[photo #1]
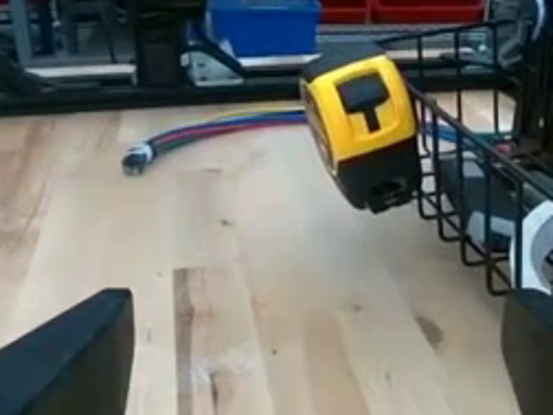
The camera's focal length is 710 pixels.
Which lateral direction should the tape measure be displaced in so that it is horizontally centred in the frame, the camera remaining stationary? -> Left
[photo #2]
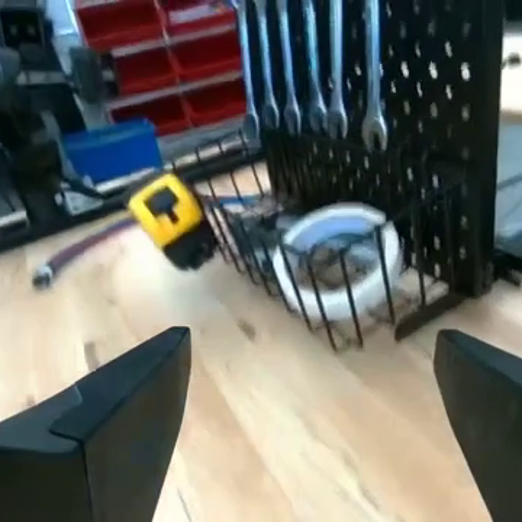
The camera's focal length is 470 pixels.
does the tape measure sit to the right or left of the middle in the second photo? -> Left
